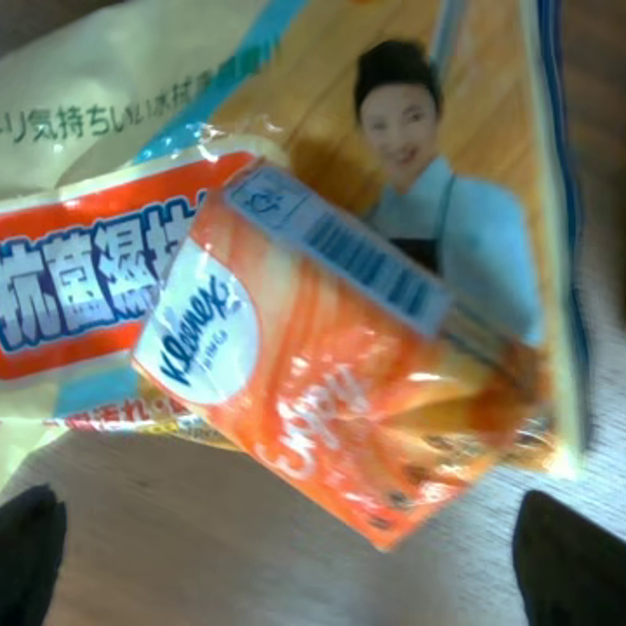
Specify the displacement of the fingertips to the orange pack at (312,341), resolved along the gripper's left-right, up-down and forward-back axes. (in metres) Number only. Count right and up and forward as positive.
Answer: [0.005, 0.022, 0.021]
